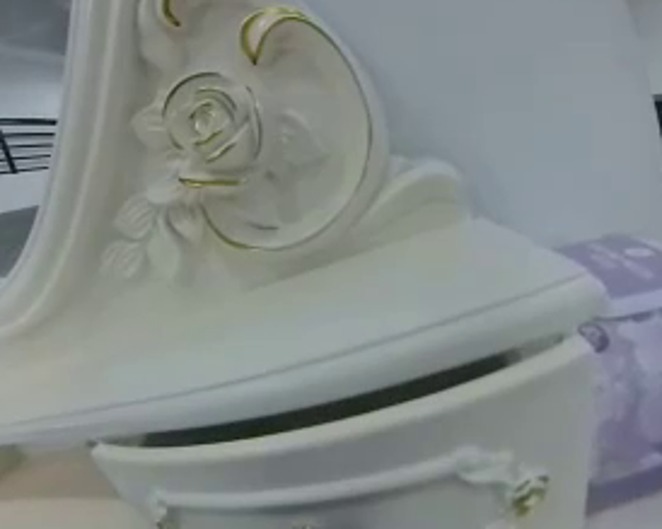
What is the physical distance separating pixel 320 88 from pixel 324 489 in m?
0.20

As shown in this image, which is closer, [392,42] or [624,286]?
[624,286]

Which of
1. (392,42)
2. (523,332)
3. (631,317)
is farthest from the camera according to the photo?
(392,42)

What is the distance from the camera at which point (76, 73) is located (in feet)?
0.67

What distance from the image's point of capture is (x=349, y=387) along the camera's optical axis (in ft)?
0.29

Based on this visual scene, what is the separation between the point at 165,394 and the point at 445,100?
0.22m

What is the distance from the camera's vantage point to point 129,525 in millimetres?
173

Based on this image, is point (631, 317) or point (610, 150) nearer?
point (631, 317)

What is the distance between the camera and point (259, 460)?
0.09 metres

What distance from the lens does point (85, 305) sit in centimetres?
26.3

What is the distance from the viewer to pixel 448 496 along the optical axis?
0.09m

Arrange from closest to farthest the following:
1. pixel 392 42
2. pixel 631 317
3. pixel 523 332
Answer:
1. pixel 523 332
2. pixel 631 317
3. pixel 392 42

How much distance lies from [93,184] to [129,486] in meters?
0.20

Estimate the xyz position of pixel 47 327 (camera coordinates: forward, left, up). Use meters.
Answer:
(0.272, 0.255, -0.043)

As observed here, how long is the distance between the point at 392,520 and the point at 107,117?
0.27 m

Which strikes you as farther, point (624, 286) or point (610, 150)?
point (610, 150)

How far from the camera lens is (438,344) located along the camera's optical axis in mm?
87

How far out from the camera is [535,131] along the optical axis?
218mm

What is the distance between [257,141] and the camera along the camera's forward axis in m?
0.20

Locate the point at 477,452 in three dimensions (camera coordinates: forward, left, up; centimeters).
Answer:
(9.0, -4.3, -5.1)

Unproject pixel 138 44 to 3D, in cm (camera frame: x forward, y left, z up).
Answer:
(20.4, 11.3, 14.2)

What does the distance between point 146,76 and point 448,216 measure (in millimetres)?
202

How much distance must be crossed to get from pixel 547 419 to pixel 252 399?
8.6 centimetres
